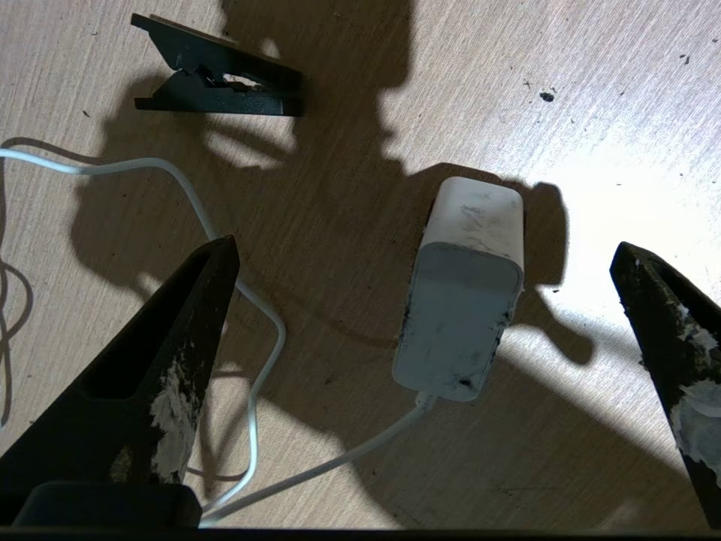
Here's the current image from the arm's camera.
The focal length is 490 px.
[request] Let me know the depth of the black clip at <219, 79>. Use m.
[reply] 0.198 meters
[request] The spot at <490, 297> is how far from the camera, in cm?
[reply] 13.6 centimeters
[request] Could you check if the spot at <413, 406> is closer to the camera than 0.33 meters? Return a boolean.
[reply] true
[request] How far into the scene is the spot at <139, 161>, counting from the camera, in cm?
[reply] 22.7 centimeters
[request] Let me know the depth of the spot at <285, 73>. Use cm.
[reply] 19.2 centimeters
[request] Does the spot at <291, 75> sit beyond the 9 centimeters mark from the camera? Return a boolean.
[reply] true
